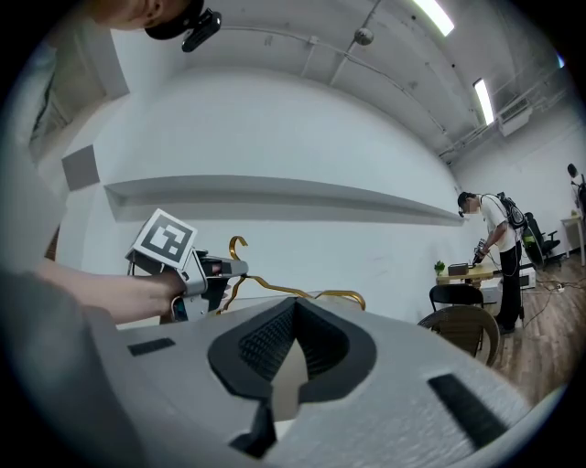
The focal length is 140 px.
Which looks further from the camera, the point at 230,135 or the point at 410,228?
the point at 410,228

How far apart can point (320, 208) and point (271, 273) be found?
0.470 metres

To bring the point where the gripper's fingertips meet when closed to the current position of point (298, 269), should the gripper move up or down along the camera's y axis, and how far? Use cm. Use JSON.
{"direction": "down", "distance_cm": 14.8}

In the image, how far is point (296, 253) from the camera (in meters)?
0.705

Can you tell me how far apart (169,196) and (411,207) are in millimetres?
1903

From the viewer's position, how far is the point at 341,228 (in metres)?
0.837

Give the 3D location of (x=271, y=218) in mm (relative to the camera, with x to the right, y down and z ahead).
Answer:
(-119, -58, 719)

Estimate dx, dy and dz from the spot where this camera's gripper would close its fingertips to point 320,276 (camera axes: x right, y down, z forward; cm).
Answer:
(15.0, 19.7, 60.3)

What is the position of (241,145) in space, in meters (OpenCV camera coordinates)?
(-0.267, -0.426, 0.610)

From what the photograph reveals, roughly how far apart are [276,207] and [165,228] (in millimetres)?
623

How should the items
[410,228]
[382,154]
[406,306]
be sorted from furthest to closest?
[410,228] → [382,154] → [406,306]

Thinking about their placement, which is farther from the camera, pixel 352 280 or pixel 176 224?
pixel 352 280

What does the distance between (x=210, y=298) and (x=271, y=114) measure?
1031 mm

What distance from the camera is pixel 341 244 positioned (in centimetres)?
80.1

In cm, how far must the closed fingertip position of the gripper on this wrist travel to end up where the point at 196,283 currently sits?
12.2

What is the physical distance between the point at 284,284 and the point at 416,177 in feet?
5.303

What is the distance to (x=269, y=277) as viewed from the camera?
63.5 centimetres

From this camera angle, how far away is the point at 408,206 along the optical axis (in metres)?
1.060

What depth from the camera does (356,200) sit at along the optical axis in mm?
920

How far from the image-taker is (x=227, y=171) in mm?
552

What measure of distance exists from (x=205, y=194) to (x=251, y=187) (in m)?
0.253

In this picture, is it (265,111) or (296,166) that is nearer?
(296,166)

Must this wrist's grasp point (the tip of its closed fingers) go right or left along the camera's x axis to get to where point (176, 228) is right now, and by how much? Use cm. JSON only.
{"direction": "left", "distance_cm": 14.8}

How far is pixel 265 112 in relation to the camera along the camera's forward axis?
2.424ft

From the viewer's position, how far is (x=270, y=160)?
0.631 m

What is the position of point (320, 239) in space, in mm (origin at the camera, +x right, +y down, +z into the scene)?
(146, 52, 770)

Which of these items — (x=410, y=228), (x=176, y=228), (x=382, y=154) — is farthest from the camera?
(x=410, y=228)
